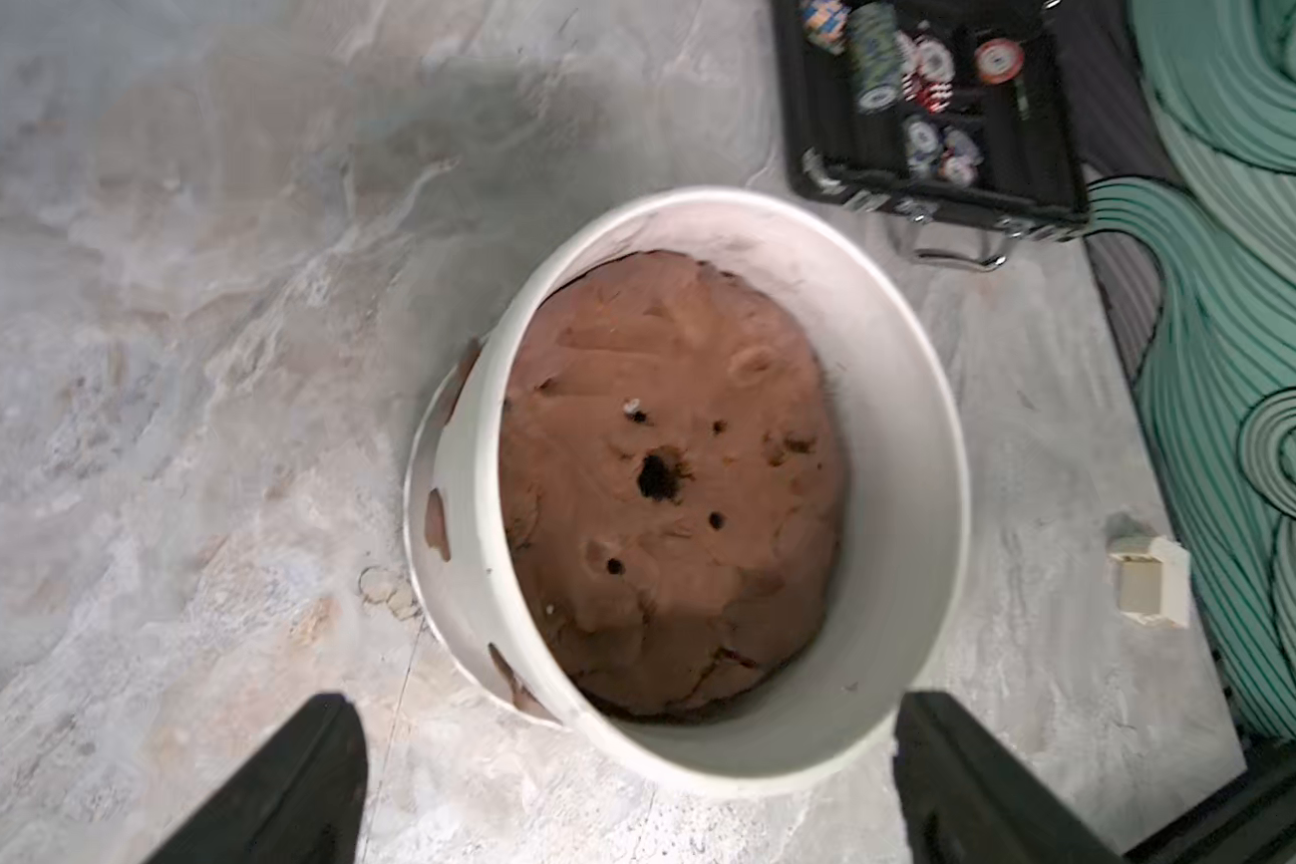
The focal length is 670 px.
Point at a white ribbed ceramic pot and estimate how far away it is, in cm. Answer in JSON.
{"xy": [912, 525], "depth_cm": 29.1}
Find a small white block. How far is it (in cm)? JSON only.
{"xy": [1151, 580], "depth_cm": 52.4}
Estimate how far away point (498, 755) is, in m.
0.338
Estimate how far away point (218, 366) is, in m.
0.334
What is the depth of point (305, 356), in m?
0.350
